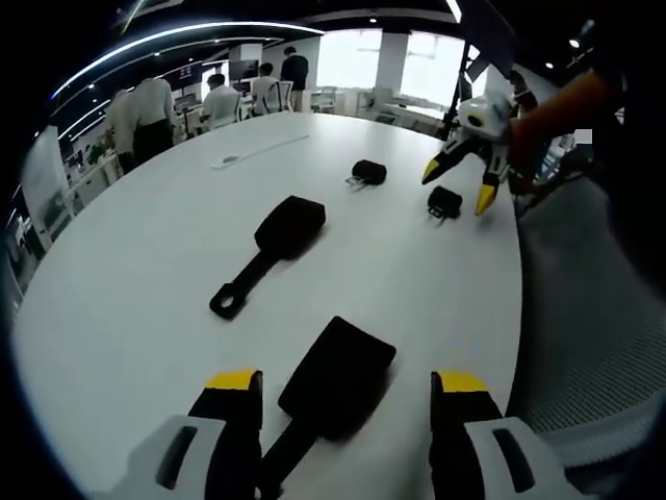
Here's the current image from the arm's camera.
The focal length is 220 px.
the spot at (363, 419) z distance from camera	5.0 inches
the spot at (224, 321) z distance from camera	6.6 inches
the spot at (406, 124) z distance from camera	84.1 inches
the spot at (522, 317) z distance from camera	7.8 inches
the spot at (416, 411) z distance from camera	5.1 inches
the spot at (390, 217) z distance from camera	11.3 inches
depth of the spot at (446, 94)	120.1 inches
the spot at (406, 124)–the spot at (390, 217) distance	100.4 inches
